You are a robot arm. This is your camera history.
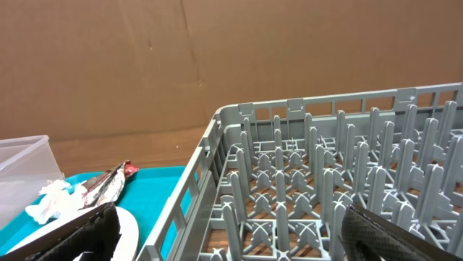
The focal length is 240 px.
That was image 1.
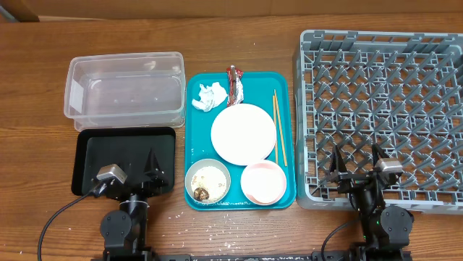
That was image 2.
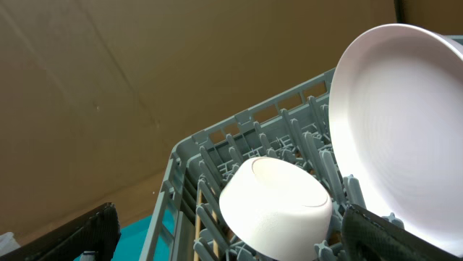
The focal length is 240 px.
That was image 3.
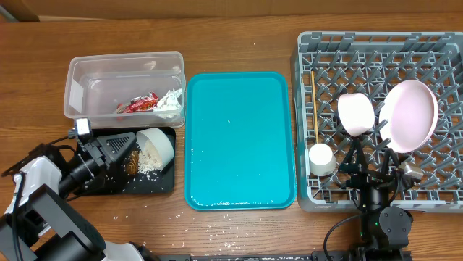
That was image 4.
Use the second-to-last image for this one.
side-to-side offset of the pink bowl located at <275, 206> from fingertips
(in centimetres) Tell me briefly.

Just about 3.9cm to the right.

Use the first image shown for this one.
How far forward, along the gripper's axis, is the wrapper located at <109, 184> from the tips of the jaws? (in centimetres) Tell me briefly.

Something like 25.4cm.

